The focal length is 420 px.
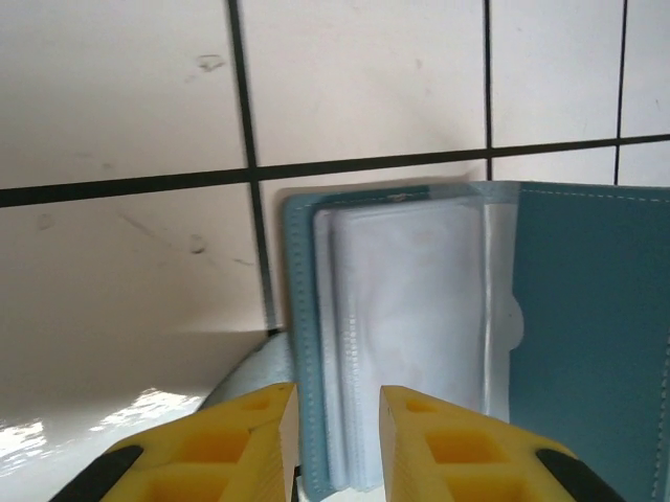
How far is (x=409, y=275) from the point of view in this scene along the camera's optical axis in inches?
5.44

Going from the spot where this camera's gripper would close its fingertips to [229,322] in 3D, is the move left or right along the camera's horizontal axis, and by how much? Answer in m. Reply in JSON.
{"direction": "left", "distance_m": 0.032}

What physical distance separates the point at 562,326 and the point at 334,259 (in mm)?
82

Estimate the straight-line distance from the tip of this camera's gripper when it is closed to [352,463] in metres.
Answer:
0.061

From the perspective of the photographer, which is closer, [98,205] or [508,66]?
[98,205]

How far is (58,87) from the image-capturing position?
0.093m

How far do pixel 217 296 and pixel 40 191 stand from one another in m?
0.049

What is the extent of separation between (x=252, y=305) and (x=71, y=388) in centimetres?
5.0

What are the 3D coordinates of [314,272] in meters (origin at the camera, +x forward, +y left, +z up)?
(0.129, 0.006, -0.006)

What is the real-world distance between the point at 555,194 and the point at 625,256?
0.032 m

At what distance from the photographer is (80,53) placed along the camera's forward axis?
9.4cm

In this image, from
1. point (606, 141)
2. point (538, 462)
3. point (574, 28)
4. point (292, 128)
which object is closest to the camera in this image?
point (538, 462)

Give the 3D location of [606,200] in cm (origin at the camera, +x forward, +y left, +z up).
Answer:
(12.4, -8.3, 1.6)

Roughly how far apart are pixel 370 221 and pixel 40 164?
3.41 inches

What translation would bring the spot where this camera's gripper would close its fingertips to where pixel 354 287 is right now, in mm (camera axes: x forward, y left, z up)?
(36, -5, 24)

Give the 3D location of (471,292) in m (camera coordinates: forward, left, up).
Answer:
(0.155, -0.052, -0.015)

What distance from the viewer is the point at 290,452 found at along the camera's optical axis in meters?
0.083

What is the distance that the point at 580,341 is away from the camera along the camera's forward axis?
134mm

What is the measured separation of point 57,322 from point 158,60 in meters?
0.069

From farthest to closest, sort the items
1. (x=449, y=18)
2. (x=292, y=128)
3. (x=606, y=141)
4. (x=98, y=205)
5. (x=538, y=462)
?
(x=606, y=141) → (x=449, y=18) → (x=292, y=128) → (x=98, y=205) → (x=538, y=462)

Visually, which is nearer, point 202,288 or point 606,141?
point 202,288

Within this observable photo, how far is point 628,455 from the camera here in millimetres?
122

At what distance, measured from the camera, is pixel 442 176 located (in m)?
0.155

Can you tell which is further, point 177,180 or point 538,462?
point 177,180

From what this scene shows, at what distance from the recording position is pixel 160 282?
110 mm

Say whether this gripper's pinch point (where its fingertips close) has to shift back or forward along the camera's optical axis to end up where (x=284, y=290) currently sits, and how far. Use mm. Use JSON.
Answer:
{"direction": "forward", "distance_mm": 35}

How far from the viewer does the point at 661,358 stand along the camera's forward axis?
11.1 cm
